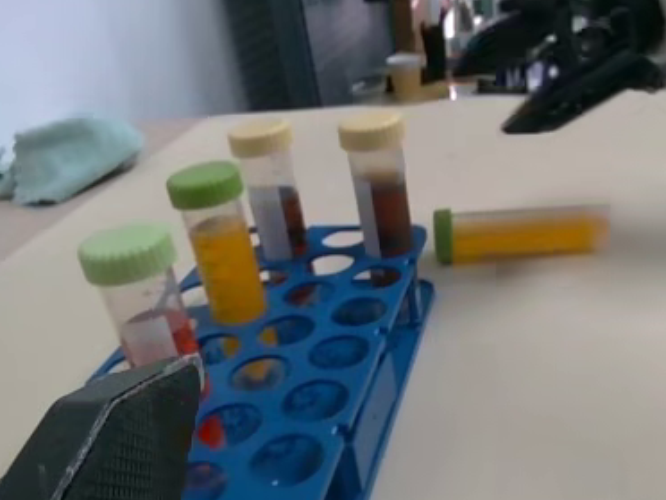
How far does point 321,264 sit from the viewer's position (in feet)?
1.444

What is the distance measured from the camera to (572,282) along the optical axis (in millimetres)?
414

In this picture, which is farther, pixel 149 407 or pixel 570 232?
pixel 570 232

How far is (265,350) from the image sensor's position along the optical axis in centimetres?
32.0

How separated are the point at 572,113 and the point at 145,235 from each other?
259 millimetres

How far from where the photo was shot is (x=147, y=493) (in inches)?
3.14

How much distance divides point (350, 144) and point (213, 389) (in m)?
0.144

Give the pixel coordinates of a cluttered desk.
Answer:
(428, 20)

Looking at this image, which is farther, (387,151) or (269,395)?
(387,151)

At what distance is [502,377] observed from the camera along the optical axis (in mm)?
344

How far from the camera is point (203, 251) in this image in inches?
13.08

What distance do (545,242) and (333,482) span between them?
24.3cm

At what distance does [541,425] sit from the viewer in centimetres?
30.5

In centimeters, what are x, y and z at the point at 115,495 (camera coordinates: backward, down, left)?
(-7.2, 2.6, 2.3)

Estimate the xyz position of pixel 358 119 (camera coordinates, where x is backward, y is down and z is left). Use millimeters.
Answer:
(-373, -67, -14)

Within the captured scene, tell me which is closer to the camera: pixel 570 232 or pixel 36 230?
pixel 570 232

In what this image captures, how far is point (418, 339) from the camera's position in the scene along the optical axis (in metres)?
0.382

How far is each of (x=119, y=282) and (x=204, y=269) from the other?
0.080m
